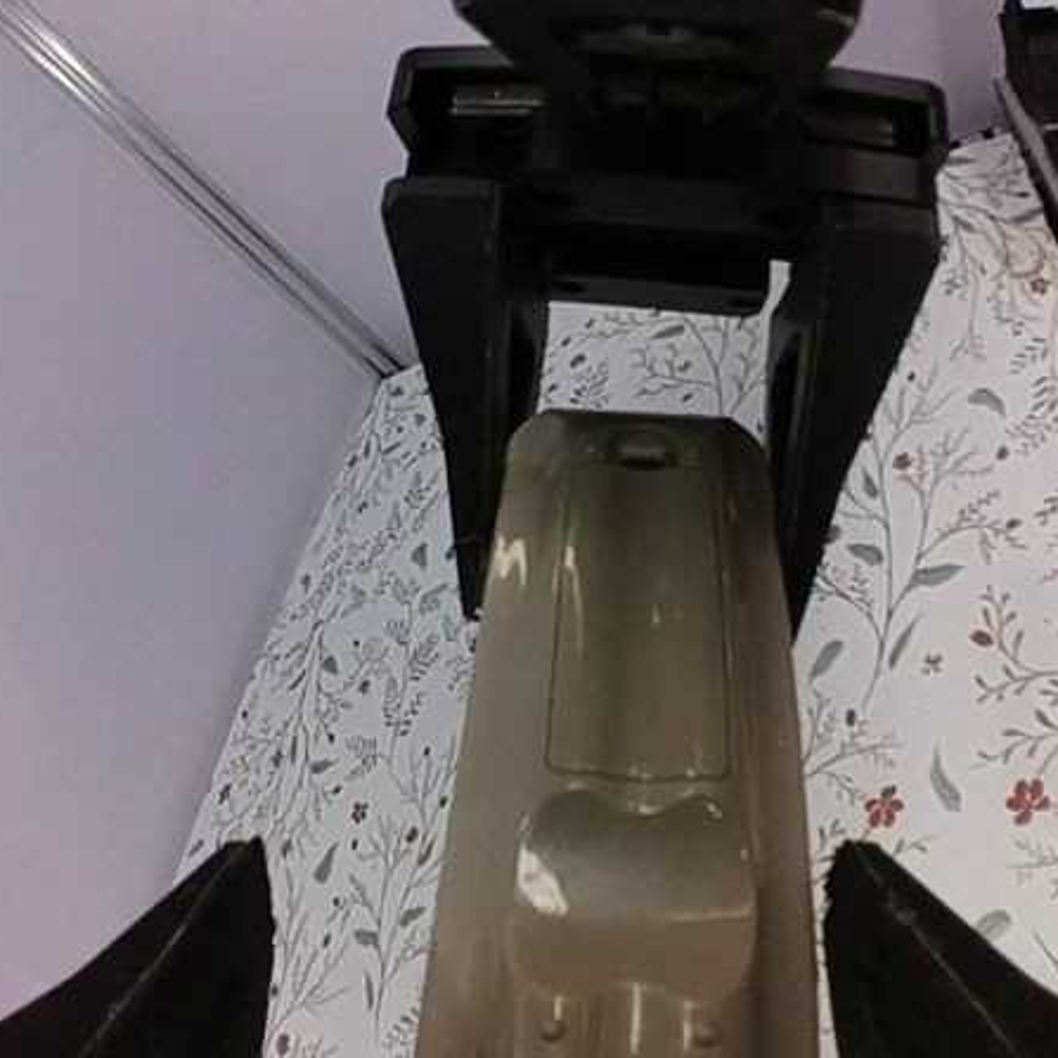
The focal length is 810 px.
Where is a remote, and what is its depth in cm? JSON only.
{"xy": [564, 964], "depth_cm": 7.7}
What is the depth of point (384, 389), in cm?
90.2
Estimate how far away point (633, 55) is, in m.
0.076
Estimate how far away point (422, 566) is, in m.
0.641
